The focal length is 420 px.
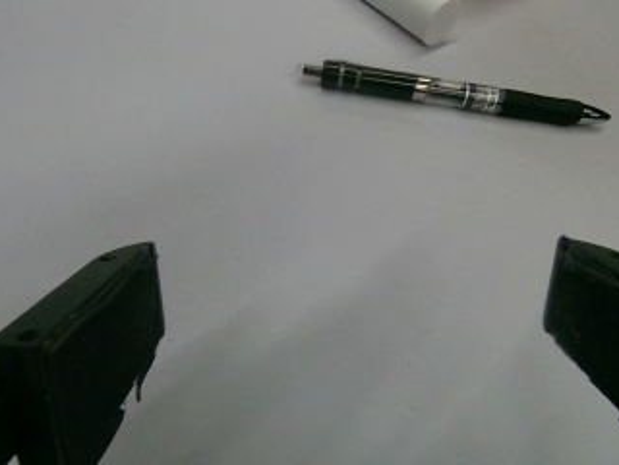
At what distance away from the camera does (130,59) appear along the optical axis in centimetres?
19.3

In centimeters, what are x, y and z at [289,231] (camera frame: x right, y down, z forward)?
(-0.7, 0.0, 15.1)

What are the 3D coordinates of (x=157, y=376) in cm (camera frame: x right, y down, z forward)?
(-4.3, 4.1, 11.9)

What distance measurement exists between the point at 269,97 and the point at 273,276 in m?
0.09

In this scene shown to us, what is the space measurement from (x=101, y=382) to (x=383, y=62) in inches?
7.76

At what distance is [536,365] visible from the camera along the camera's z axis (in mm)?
133

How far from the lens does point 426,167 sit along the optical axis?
177 mm

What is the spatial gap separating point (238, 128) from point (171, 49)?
6.2cm

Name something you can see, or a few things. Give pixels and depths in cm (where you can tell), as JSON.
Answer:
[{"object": "pen", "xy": [455, 92], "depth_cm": 19.5}, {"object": "white stick", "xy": [418, 18]}]

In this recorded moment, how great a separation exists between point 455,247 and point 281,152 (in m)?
0.08

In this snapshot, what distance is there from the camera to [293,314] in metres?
0.13

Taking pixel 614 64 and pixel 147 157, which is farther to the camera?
pixel 614 64

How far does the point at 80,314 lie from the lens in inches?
2.52

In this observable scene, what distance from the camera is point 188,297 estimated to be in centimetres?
13.3

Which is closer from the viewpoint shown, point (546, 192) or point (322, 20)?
point (546, 192)

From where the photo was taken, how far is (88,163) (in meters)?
0.16

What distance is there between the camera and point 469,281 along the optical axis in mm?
148
